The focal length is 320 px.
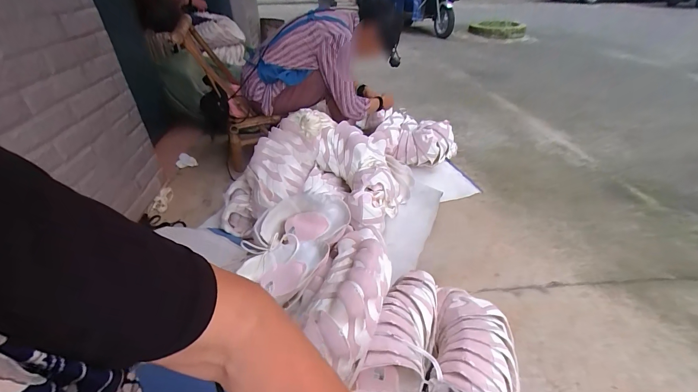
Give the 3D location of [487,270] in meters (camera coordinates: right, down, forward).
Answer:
(0.436, 0.236, 1.022)

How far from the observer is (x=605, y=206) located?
1.320 metres

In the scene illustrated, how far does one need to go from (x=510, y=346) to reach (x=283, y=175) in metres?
0.769

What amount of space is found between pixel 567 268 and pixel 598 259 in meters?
0.136

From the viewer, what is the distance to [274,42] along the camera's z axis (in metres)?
1.213

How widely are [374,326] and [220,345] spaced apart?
0.426 metres

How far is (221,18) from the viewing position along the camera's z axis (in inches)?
85.72

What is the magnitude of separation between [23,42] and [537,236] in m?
1.561

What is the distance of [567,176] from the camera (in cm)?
149.4

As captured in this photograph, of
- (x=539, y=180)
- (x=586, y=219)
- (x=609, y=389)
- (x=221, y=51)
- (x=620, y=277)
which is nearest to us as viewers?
(x=609, y=389)

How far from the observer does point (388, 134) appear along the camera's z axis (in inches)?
56.66

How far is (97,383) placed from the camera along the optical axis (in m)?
0.187

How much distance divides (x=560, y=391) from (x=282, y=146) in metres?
1.008

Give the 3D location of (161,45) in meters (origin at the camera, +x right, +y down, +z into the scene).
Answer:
(-1.279, -1.025, 2.217)

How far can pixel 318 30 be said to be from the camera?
3.896ft

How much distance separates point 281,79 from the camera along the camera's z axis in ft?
4.237

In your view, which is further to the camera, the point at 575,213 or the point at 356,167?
the point at 575,213

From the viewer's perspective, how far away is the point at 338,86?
125.8cm

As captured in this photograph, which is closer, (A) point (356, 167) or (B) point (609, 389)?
(B) point (609, 389)

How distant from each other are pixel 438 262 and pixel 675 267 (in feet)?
2.618

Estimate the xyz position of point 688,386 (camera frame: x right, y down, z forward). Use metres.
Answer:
(0.778, 0.436, 0.743)

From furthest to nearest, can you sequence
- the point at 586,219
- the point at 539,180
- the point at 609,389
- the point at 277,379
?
the point at 539,180
the point at 586,219
the point at 609,389
the point at 277,379

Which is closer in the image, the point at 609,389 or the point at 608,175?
the point at 609,389
